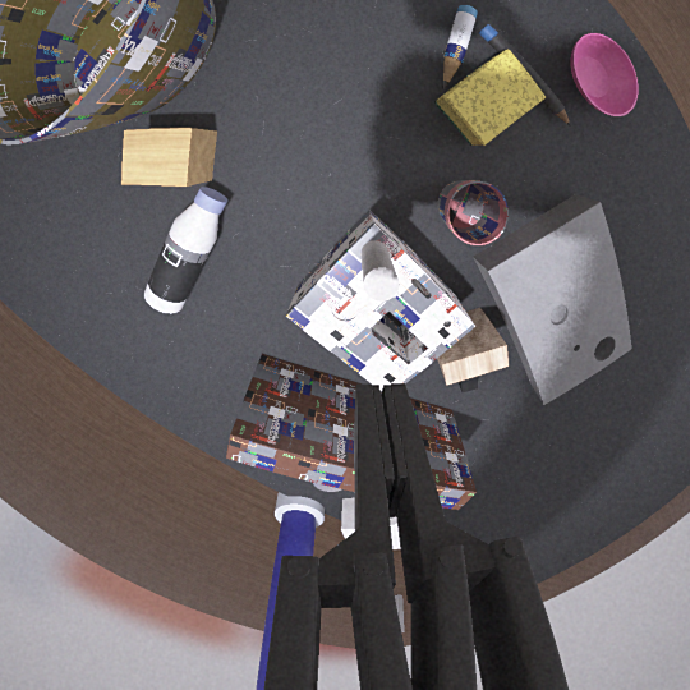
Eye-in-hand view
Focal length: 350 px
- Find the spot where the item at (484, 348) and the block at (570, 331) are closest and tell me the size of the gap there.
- About 0.019m
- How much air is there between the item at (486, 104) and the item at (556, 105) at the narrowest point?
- About 0.005m
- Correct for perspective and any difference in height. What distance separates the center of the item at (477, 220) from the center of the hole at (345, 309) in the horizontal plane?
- About 0.141m
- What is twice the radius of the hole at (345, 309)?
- About 0.024m
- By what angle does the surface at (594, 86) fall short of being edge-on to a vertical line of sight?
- About 90 deg
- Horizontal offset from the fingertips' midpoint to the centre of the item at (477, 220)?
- About 0.107m
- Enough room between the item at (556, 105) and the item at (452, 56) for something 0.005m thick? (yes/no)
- Yes
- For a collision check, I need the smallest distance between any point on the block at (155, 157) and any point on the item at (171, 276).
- About 0.004m
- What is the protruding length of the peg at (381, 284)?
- About 0.068m
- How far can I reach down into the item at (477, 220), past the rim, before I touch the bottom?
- About 0.049m
